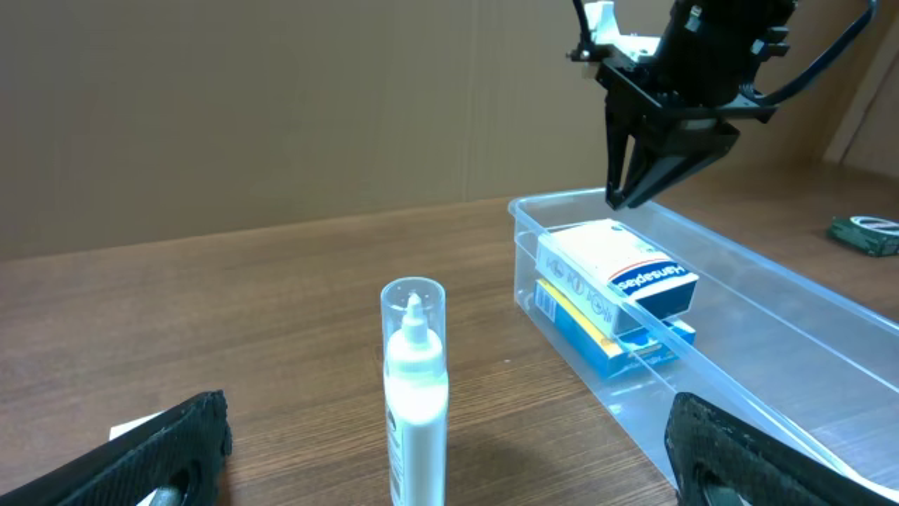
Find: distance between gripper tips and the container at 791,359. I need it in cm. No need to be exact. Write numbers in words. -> thirty-seven centimetres
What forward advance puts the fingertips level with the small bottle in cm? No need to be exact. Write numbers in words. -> eight centimetres
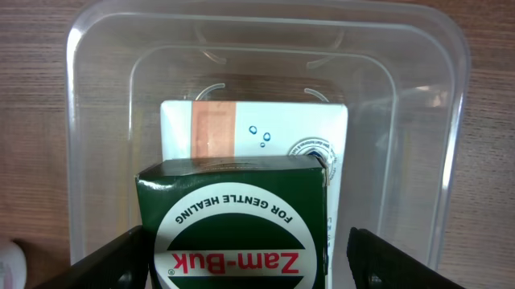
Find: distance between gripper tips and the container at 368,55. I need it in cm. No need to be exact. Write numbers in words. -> fifteen centimetres
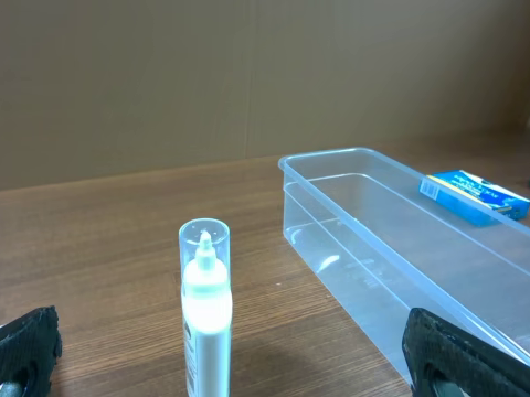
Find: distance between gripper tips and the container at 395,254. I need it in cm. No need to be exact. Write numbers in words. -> nineteen centimetres
